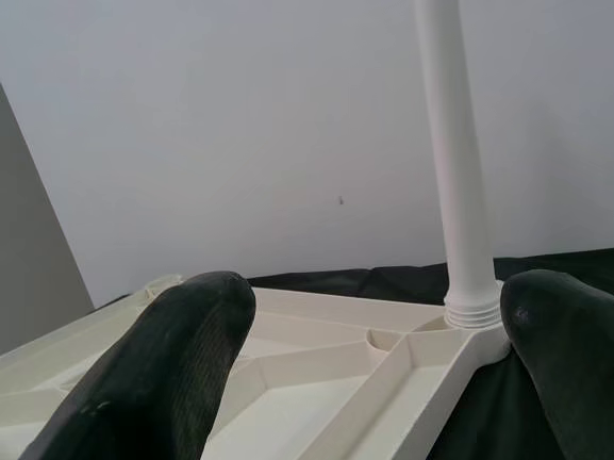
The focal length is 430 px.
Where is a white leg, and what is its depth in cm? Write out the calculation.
Position in the image: (471, 300)
Opposite edges: (435, 165), (479, 160)
Apparent size = √((479 − 435)² + (165 − 160)²) = 44 px
Actual size ≈ 3.2 cm
Distance = focal length × actual size ÷ apparent size = 430 × 3.2 ÷ 44 = 31.3 cm
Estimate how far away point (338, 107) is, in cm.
52.6
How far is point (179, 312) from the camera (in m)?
0.07
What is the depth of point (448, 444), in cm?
26.3
